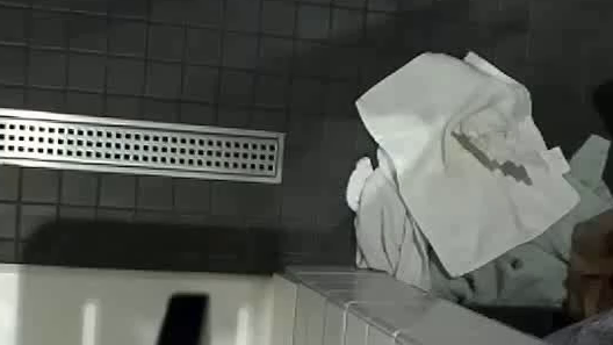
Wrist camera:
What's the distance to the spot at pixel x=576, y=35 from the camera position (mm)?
Roughly 1326 mm
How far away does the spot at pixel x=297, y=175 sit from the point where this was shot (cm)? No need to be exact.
Roughly 122 cm
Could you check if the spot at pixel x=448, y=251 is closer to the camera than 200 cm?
Yes
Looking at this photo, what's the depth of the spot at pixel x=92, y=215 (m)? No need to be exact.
Roughly 1.15 m
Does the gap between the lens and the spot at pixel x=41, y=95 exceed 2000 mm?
No
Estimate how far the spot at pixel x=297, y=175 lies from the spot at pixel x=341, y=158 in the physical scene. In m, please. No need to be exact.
Roughly 0.07 m
